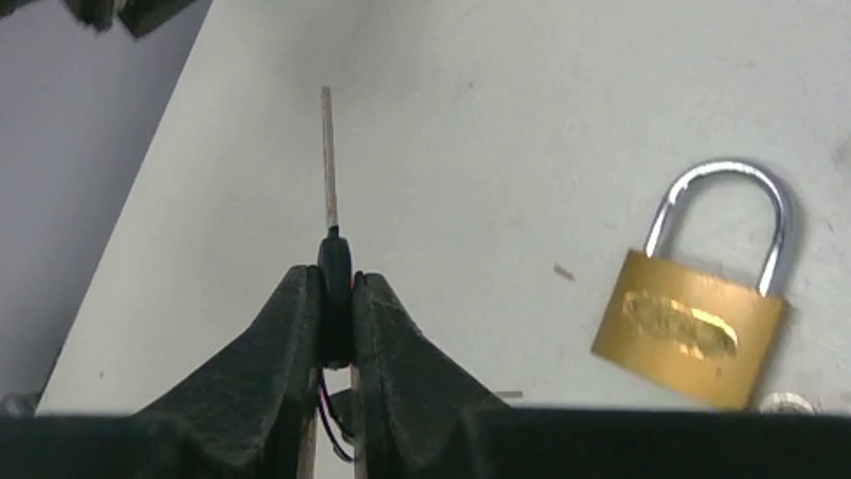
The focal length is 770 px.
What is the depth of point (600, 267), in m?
0.357
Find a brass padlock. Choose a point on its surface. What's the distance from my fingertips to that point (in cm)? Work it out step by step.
Where the fingertips would meet: at (335, 287), depth ~ 14.9 cm
Brass padlock: at (688, 325), depth ~ 30.9 cm
Ahead = object depth - fingertip depth = 30.9 - 14.9 = 16.0 cm
Right of the fingertips ~ 14.1 cm
Down from the fingertips ~ 3.5 cm
Total distance = sqrt(ahead**2 + right**2 + down**2) = sqrt(16.0**2 + 14.1**2 + 3.5**2) = 21.6 cm
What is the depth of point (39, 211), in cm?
65.9
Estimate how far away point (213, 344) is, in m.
0.531
